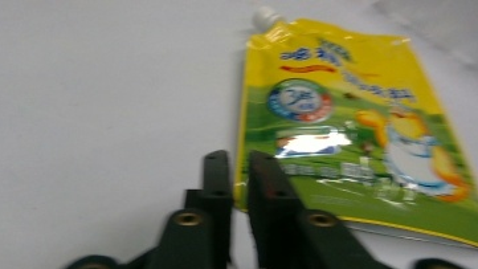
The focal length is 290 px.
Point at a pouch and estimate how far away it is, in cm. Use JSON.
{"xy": [352, 133], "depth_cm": 17.2}
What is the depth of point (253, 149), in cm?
17.1
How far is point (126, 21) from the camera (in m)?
0.264
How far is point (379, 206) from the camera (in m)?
0.151
